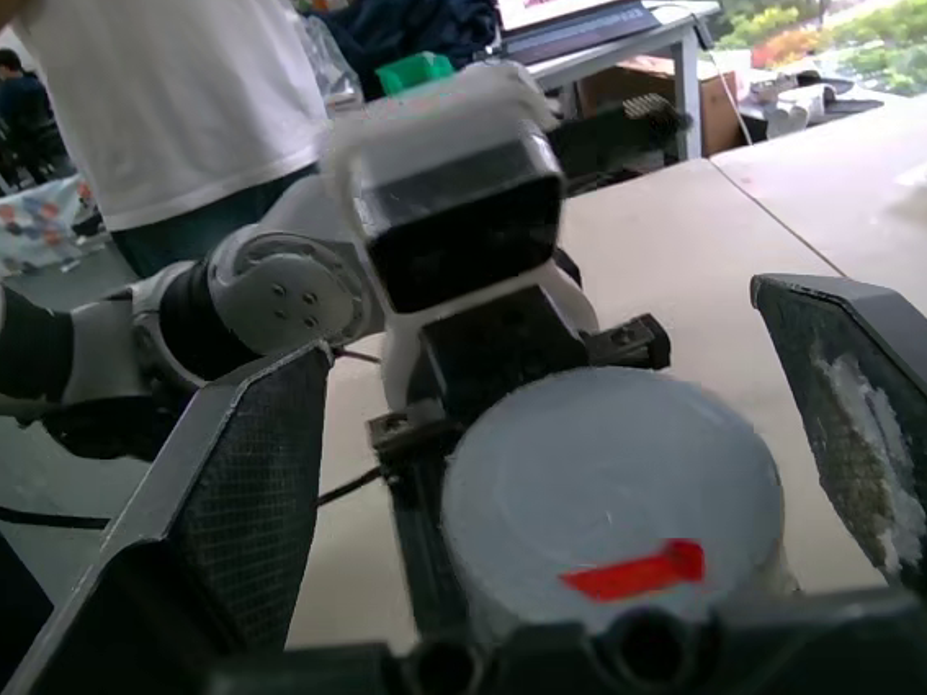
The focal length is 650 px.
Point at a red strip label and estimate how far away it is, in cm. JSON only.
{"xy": [679, 563], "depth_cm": 7.9}
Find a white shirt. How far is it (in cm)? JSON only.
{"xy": [156, 28], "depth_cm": 88.5}
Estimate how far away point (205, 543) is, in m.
0.065
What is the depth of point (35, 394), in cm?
26.5
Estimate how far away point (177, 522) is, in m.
0.062
